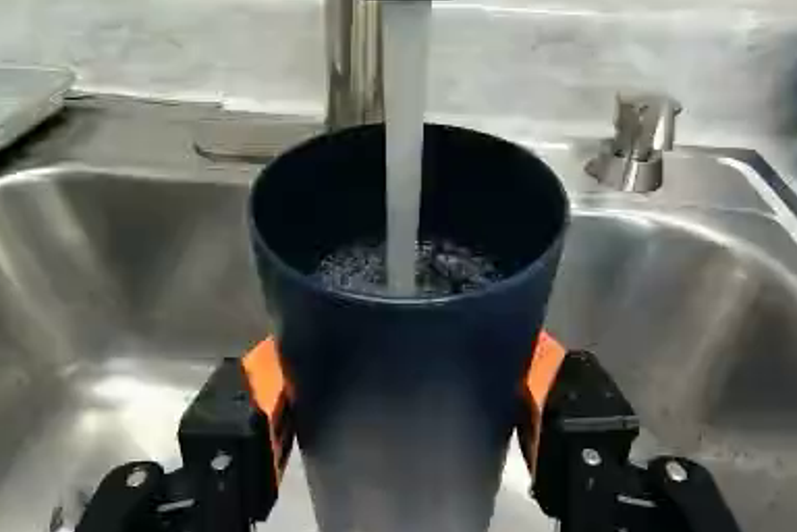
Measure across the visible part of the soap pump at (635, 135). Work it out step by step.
True size ≈ 6.6 cm
Opposite edges: (617, 190), (650, 94)
Apparent size = √((650 − 617)² + (190 − 94)²) = 102 px
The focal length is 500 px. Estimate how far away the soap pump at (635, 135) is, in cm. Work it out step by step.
Depth = focal length × true size ÷ apparent size = 500 × 6.6 ÷ 102 = 32.4 cm
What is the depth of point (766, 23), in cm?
37.0
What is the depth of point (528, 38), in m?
0.389
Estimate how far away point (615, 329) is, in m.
0.358
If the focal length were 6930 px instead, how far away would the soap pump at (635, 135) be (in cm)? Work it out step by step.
Depth = focal length × true size ÷ apparent size = 6930 × 6.6 ÷ 102 = 448.4 cm
